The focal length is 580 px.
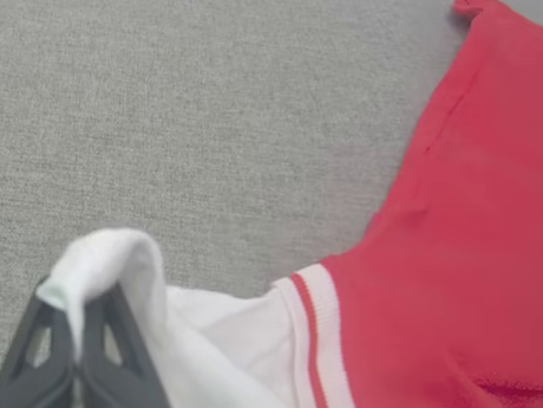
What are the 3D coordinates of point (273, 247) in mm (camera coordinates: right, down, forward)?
(0, 15, 207)

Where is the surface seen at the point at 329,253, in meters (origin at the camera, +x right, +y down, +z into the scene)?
(0.019, 0.017, 0.212)

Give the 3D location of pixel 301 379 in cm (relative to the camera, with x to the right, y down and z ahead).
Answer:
(0.9, 5.0, 17.1)

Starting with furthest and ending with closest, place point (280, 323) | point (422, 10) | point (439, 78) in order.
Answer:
point (422, 10), point (439, 78), point (280, 323)

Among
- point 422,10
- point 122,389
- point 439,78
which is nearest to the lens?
point 122,389

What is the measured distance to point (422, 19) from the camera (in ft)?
1.217

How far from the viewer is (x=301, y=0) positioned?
35.5 centimetres

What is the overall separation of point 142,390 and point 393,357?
12.6cm

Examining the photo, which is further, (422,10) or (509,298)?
(422,10)

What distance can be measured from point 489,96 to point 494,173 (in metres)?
0.060

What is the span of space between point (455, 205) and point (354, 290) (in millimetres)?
71

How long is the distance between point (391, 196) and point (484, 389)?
78 millimetres

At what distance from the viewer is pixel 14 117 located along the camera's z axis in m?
0.216

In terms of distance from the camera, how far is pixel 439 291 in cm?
21.1

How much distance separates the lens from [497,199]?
0.259m

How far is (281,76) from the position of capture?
0.284 m

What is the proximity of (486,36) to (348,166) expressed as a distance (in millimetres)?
156

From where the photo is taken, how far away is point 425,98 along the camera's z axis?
30.0 cm

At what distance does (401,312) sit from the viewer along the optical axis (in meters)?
0.197

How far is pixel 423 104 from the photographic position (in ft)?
0.972

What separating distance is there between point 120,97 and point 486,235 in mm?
151

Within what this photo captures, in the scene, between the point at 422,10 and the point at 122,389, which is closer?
the point at 122,389

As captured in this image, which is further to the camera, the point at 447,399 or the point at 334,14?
the point at 334,14
